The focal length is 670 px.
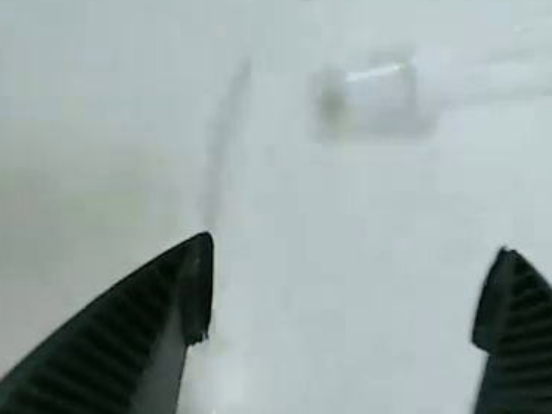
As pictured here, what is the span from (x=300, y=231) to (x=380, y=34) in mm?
83

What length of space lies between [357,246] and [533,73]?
0.316 feet

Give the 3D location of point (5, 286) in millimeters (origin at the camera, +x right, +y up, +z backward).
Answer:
(-97, -28, -238)

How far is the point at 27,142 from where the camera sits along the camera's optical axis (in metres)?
0.248

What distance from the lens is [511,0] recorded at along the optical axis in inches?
10.48

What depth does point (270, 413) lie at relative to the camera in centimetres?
23.6

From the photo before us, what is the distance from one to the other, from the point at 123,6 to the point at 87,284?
108 millimetres

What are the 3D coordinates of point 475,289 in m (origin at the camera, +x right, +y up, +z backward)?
(0.072, -0.029, -0.247)

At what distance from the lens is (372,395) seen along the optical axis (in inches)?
9.41

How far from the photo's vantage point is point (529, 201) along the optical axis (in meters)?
0.253

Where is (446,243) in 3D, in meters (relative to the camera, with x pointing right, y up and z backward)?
(0.062, -0.013, -0.249)

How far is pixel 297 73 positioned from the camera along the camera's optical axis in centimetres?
25.6

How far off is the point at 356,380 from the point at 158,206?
0.094 meters

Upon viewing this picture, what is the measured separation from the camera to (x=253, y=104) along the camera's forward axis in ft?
0.832

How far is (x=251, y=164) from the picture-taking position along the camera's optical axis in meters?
0.250

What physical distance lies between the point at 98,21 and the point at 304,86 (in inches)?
3.33

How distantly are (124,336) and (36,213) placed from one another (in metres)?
0.153

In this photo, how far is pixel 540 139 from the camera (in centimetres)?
25.7
